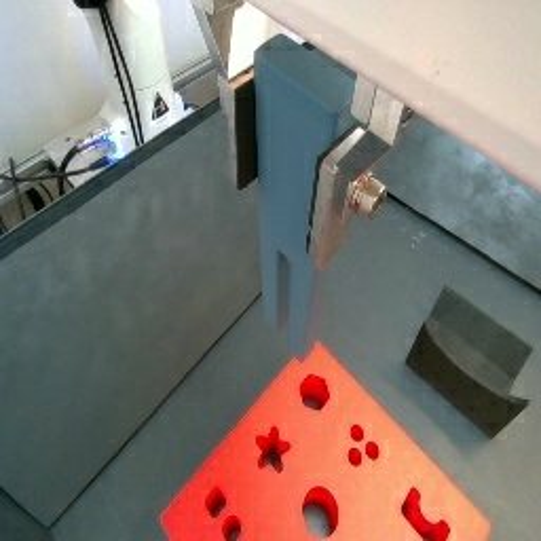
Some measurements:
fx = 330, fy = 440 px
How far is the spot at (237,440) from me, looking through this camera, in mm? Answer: 360
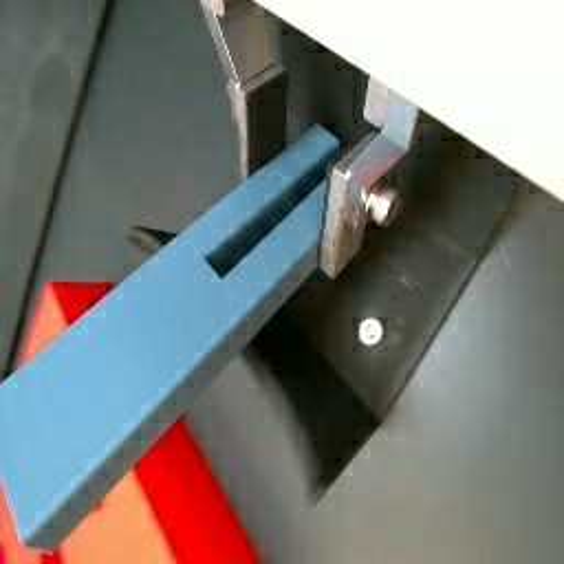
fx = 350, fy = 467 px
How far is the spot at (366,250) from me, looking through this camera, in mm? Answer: 172
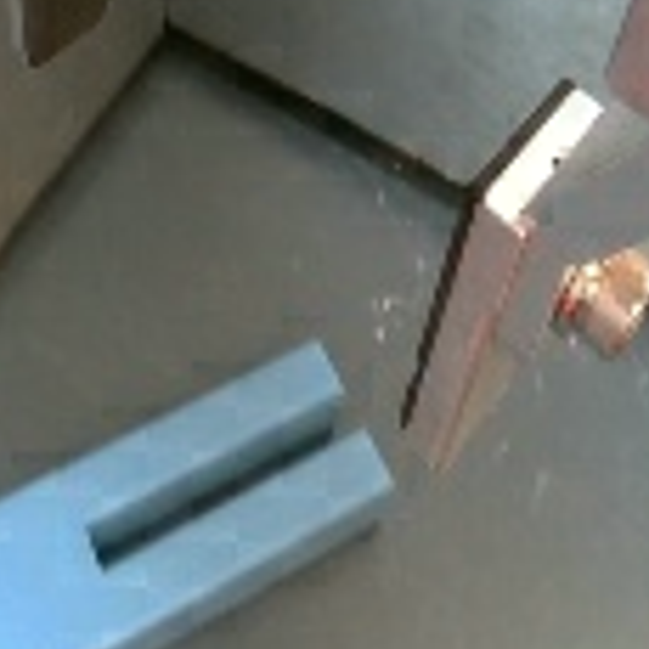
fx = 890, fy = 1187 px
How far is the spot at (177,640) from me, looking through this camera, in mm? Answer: 216
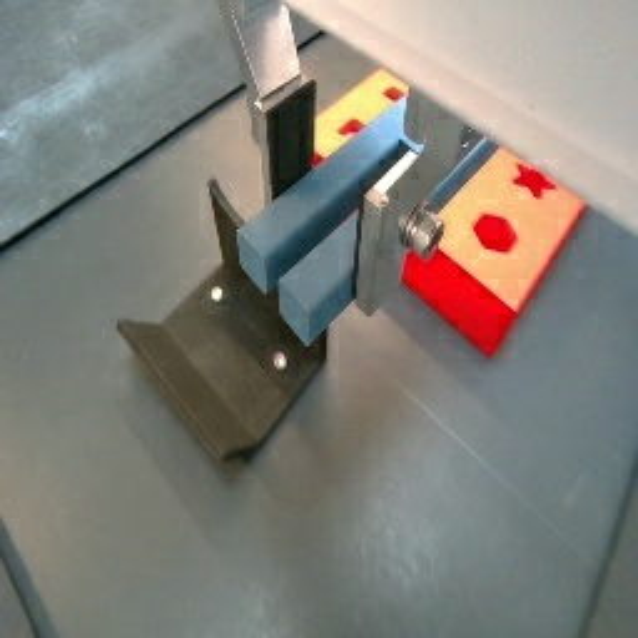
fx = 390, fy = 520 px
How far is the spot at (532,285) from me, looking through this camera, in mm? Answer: 290
